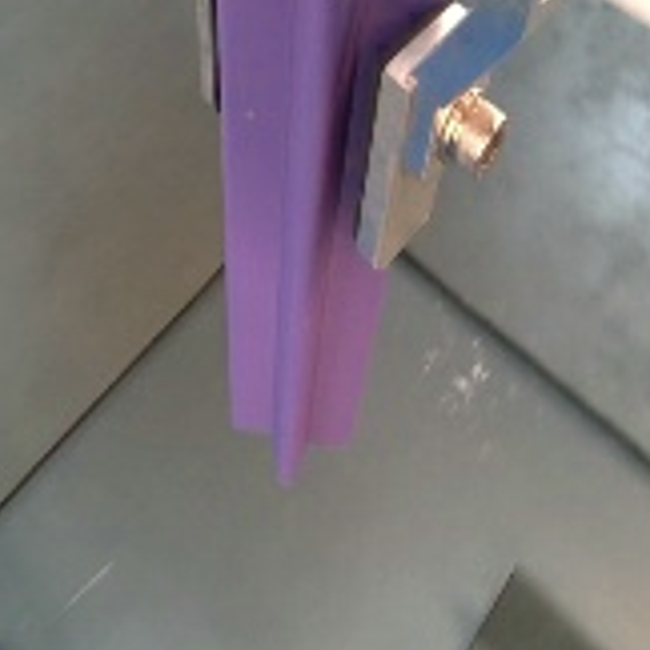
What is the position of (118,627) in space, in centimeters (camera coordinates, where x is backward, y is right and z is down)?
(-35.9, -11.9, 13.1)

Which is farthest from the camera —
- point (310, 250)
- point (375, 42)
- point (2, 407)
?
point (2, 407)

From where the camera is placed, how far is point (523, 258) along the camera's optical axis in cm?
44.8

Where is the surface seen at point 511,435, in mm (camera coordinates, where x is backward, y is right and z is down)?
(-434, 123, 54)

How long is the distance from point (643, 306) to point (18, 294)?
397 mm

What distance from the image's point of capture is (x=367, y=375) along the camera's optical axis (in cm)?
44.4

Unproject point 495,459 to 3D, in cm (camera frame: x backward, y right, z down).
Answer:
(-42.5, 11.0, 6.5)

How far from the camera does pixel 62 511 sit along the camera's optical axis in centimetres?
38.4

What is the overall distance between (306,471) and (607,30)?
29.6 cm

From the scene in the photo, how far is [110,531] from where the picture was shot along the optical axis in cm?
38.2

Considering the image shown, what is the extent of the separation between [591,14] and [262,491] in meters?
0.323

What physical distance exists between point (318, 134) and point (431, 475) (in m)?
0.301

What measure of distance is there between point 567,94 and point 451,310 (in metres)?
0.137

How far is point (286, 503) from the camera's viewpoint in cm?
40.0

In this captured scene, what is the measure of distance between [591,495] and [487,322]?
0.350ft

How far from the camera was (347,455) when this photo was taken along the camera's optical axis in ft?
1.368

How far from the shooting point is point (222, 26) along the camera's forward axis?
139 millimetres

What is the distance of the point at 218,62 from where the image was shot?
0.148m

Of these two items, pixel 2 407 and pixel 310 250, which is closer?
pixel 310 250

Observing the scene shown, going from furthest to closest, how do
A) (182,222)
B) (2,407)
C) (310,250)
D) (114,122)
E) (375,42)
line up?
(182,222) > (114,122) > (2,407) > (310,250) > (375,42)

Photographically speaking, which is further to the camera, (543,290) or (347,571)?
(543,290)

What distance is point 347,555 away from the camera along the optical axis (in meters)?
0.390

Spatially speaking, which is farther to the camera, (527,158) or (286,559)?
(527,158)
